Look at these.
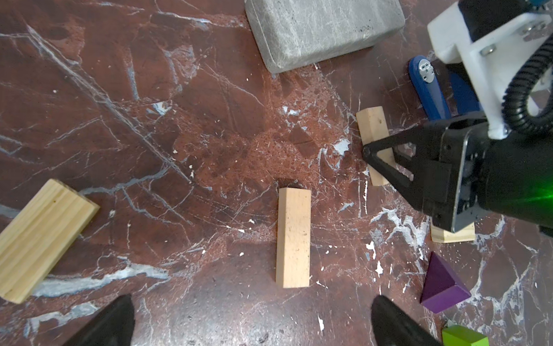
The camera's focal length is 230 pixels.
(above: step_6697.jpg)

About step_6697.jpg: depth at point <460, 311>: 303 mm
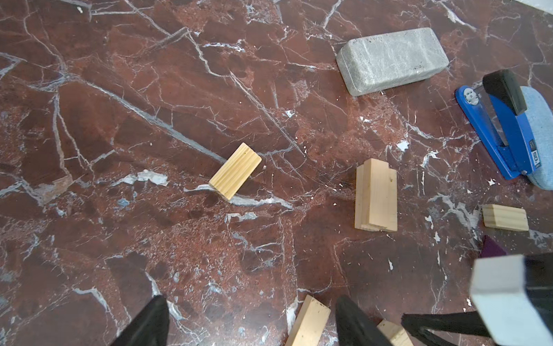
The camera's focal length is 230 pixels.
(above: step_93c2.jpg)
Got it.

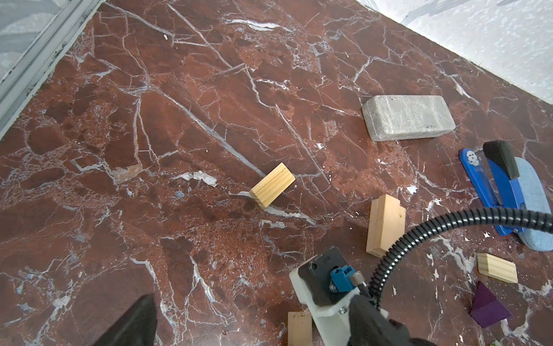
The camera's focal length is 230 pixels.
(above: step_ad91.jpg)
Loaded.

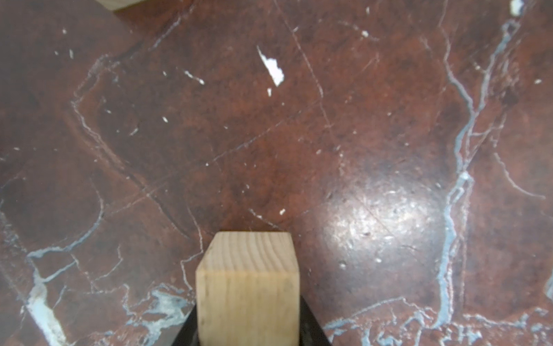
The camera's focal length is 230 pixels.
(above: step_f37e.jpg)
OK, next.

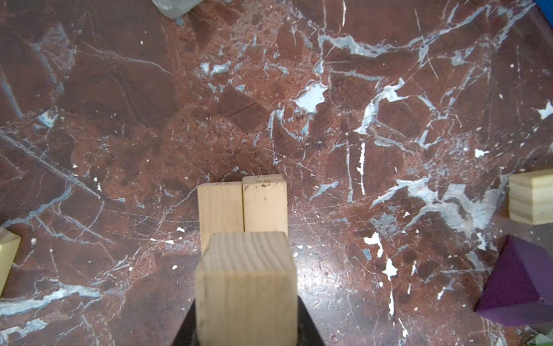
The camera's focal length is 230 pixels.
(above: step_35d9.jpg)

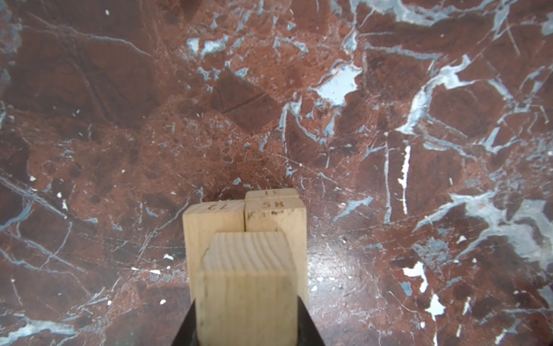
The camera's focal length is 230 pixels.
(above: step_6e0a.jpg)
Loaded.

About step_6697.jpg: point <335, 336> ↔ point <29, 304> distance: 231 mm
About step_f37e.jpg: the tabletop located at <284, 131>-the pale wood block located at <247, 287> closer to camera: the pale wood block
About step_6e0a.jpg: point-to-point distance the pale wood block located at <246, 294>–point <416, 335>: 127 mm
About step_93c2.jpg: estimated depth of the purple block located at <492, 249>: 342 mm
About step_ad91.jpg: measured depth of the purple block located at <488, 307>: 368 mm
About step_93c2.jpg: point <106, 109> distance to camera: 248 mm
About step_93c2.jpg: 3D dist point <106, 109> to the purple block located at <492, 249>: 513 mm
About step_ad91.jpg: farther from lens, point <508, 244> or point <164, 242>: point <508, 244>
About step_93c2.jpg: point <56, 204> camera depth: 212 mm
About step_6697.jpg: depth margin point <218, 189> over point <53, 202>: 59 mm
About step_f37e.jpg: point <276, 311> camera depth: 66 mm
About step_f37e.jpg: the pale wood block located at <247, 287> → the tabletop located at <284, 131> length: 51 mm
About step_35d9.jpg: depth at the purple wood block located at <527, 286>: 160 mm
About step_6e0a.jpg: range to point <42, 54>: 104 mm
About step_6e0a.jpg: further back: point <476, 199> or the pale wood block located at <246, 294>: point <476, 199>
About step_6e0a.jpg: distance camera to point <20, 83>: 105 mm
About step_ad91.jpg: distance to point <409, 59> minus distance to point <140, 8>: 183 mm
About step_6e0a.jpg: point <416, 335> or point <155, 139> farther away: point <416, 335>
